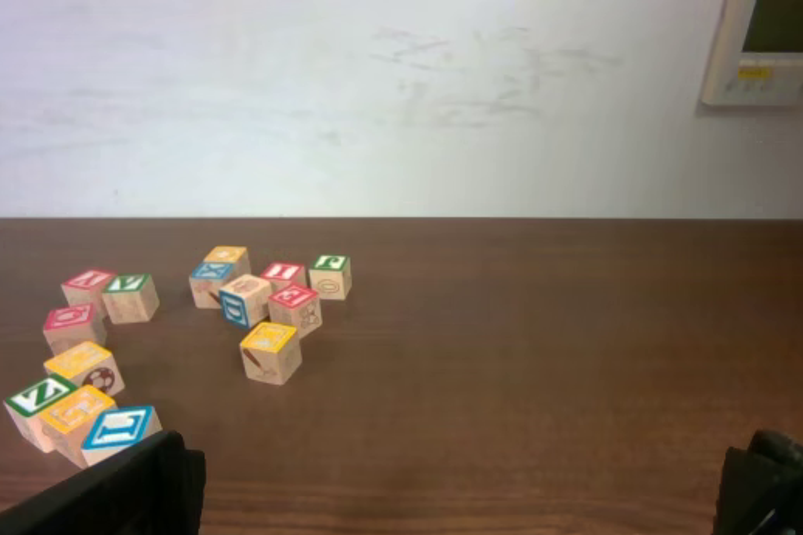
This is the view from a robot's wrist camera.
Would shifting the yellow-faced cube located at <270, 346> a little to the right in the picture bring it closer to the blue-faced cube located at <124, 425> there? No.
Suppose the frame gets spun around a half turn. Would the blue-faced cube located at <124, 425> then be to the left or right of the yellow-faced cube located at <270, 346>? Right.
